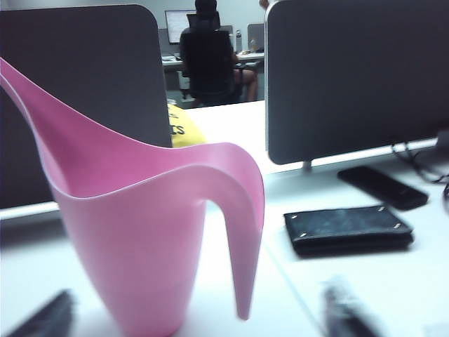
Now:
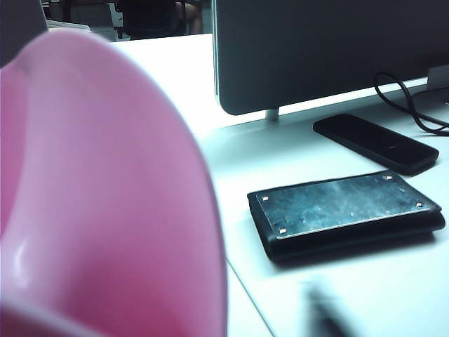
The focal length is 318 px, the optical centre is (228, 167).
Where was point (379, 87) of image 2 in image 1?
[395, 146]
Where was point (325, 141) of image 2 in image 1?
[345, 185]
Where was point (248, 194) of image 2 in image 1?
[284, 214]
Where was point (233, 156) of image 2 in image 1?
[276, 193]
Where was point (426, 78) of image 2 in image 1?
[436, 139]
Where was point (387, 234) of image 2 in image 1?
[372, 243]
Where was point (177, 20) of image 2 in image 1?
[234, 84]
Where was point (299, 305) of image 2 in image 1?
[310, 276]
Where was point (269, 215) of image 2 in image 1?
[296, 226]
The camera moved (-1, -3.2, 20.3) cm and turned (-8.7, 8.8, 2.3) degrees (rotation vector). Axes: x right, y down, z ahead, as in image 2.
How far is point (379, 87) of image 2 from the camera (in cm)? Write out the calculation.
In image 1: (395, 146)
Lens distortion: small
Without the rotation = (395, 146) rotated by (8.7, -8.8, -2.3) degrees = (338, 94)
Disparity in x = 338 - 379 = -41 px
Pixels from centre = 338 - 228 = 110 px
Depth = (focal length · move right - pixels from centre · move ahead) / disparity = (318 · (-1) - 110 · 20.3) / (-41) = (-318 - 2233) / (-41) = -2551 / (-41) = 62.2 cm
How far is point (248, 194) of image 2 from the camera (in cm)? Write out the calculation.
In image 1: (284, 214)
Lens distortion: small
Without the rotation = (284, 214) rotated by (8.7, -8.8, -2.3) degrees = (235, 164)
Disparity in y = 164 - 194 = -30 px
Pixels from centre = 164 - 167 = -3 px
Depth = (focal length · move down - pixels from centre · move ahead) / disparity = (318 · (-3.2) - (-3) · 20.3) / (-30) = (-1017.6 - (-60.9)) / (-30) = -956.7 / (-30) = 31.9 cm
